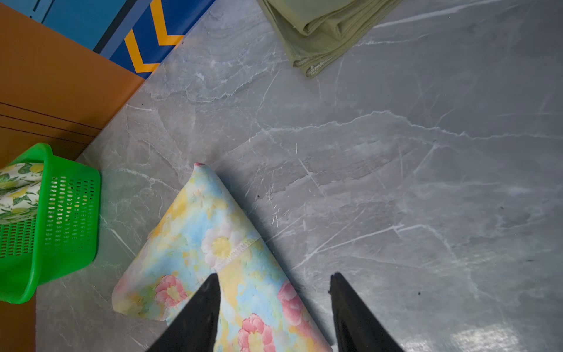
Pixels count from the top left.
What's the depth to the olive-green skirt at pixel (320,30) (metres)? 0.219 m
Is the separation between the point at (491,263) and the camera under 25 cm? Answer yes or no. Yes
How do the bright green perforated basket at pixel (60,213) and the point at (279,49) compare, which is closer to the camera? The point at (279,49)
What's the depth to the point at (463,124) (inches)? 6.6 in
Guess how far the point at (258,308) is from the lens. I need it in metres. 0.207 m
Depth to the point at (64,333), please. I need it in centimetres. 44.2 cm
